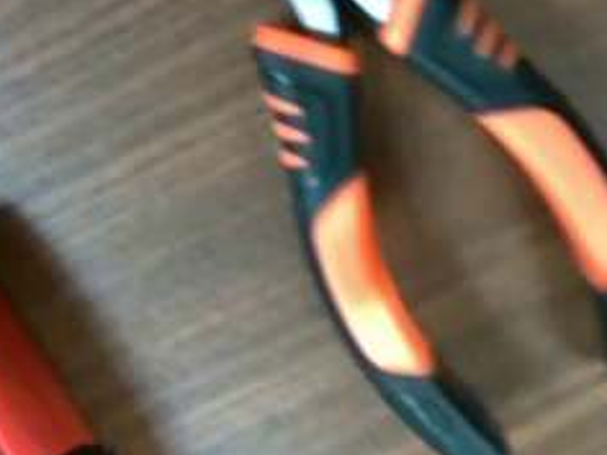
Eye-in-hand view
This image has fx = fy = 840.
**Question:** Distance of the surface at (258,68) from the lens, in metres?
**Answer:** approximately 0.140m

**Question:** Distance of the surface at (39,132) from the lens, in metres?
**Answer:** approximately 0.162m

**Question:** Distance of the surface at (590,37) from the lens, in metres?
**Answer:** approximately 0.144m

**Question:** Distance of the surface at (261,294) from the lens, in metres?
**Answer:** approximately 0.166m

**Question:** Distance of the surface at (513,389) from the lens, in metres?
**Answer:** approximately 0.166m

